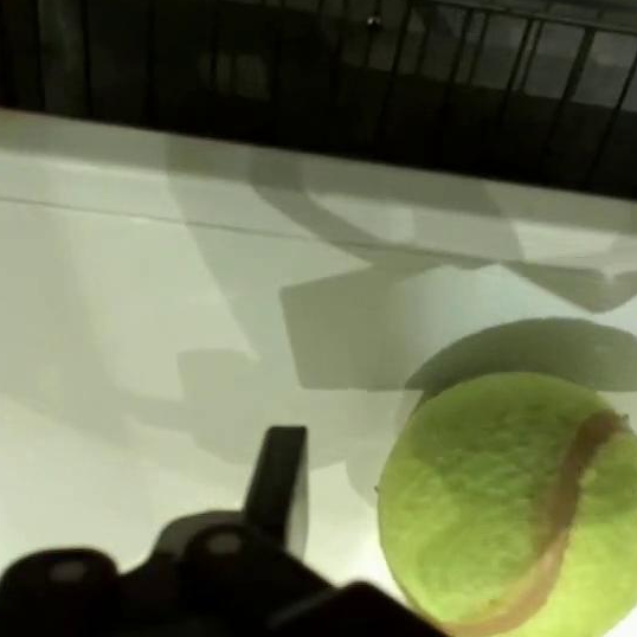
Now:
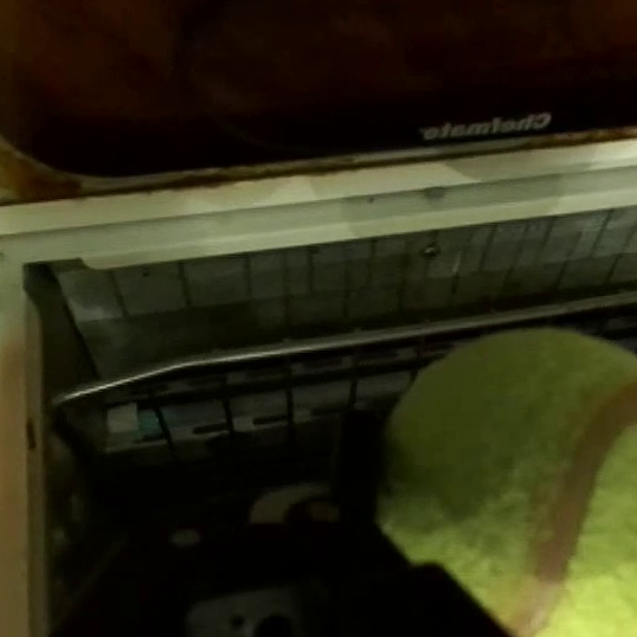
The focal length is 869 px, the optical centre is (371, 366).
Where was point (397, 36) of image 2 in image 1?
out of view
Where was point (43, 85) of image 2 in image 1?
out of view
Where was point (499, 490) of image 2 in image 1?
moved
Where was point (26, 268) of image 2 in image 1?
out of view
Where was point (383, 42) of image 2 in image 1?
out of view
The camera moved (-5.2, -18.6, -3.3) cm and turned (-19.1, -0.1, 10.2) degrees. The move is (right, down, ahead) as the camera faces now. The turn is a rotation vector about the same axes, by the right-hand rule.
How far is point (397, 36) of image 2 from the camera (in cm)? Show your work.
Same point in image 1: out of view, so can't triangulate
Depth by eye ≈ 24.1 cm
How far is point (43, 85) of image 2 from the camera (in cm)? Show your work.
Same point in image 1: out of view, so can't triangulate
Depth by eye ≈ 23.1 cm
